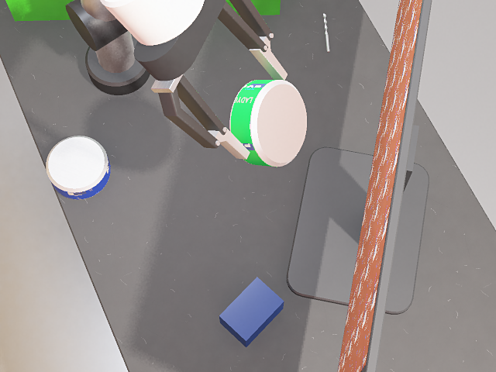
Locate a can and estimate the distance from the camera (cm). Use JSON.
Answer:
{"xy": [269, 122], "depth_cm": 86.1}

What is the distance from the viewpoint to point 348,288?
1.19 metres

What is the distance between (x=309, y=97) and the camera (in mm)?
1307

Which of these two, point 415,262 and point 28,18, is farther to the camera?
point 28,18

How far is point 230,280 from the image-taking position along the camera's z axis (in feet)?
3.95

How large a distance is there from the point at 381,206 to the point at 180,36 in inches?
9.49

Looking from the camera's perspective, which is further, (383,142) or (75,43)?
(75,43)

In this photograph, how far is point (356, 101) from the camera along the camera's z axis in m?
1.30

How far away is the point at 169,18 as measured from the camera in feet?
2.42

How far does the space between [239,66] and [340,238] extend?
0.30 metres

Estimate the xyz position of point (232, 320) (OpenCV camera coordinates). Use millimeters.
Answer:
(-20, 171, 1143)

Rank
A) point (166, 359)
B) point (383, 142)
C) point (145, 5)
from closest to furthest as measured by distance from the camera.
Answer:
point (145, 5) → point (383, 142) → point (166, 359)

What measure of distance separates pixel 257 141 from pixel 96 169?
0.43 m

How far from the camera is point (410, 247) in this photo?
121.0 cm

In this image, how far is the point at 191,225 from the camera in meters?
1.23

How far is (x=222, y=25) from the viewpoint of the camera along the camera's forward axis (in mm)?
1352

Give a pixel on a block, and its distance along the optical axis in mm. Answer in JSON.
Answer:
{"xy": [251, 311], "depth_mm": 1147}

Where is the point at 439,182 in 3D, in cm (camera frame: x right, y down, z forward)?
(26.7, -0.5, 125.6)

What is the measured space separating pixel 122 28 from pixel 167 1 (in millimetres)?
461
